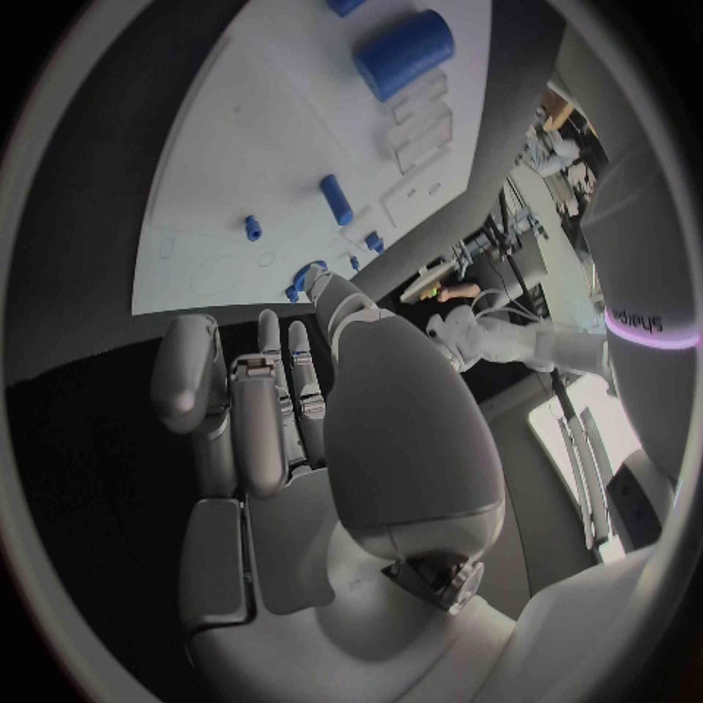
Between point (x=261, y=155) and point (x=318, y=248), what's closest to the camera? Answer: Point (x=261, y=155).
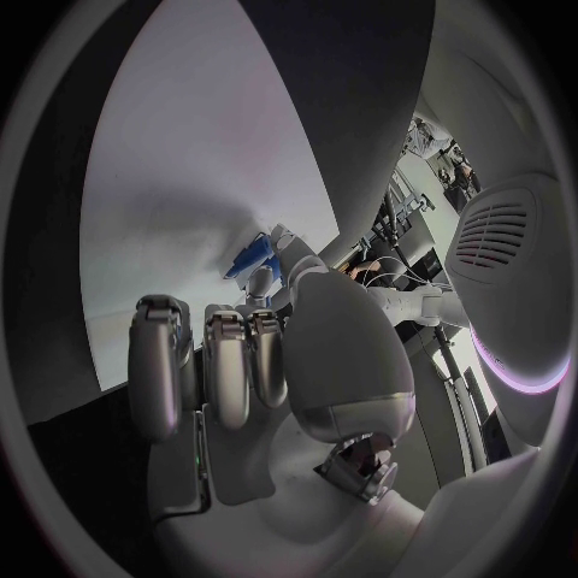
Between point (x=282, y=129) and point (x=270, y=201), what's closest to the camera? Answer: Point (x=282, y=129).
